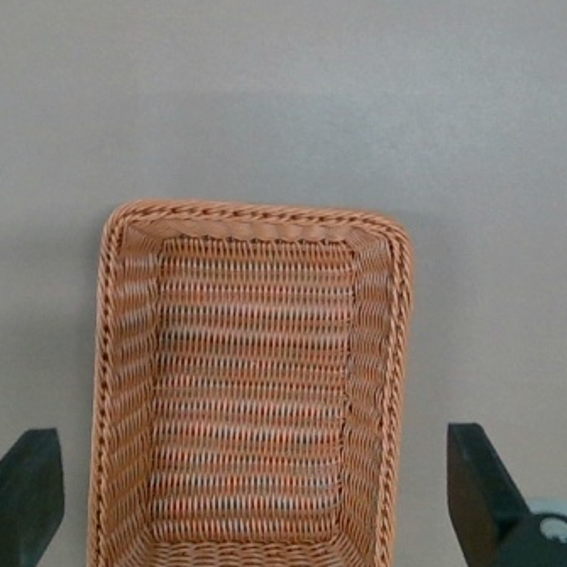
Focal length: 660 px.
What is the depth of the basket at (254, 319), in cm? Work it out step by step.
True span ≈ 24.2 cm
Opposite edges: (95, 399), (400, 412)
Span in pixels = √((400 - 95)² + (412 - 399)²) = 305 px
Depth = focal length · true span / span in pixels = 660 · 24.2 / 305 = 52.4 cm
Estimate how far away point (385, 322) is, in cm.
52.9
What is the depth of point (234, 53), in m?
0.563
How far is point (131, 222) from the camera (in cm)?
51.4
